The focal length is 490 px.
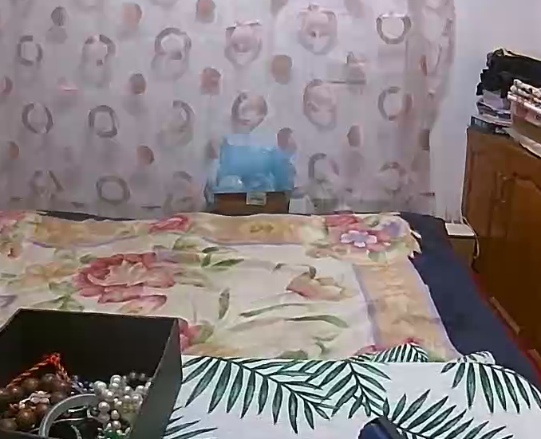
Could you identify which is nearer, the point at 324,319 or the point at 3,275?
the point at 324,319

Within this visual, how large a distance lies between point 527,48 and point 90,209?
2193mm

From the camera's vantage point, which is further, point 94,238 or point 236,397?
point 94,238

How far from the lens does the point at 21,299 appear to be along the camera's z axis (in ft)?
3.371

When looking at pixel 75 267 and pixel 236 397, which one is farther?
pixel 75 267

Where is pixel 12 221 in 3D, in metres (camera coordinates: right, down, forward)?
(-0.801, -0.011, 1.391)

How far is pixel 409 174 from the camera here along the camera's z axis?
7.040ft

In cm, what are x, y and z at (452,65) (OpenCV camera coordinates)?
(84.3, -69.9, 204.3)

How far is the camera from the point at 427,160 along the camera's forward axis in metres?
2.129

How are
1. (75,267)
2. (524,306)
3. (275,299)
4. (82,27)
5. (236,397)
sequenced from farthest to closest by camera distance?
(82,27), (524,306), (75,267), (275,299), (236,397)

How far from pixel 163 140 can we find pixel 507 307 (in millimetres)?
1596

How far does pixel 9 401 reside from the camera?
0.909ft

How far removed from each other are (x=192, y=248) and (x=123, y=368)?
97.7 centimetres

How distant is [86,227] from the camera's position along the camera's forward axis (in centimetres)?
143.9

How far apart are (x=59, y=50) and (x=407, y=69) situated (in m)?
1.505

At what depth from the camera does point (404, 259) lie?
1.285 m

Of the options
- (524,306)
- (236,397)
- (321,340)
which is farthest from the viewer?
(524,306)

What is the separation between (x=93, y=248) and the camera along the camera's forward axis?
132.7 centimetres

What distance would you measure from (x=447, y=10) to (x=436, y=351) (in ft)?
5.405

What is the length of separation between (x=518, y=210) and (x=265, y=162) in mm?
1064

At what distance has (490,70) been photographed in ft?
6.363

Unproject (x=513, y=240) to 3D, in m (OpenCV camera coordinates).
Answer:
(0.945, 0.047, 1.732)

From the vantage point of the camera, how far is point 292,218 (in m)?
1.503
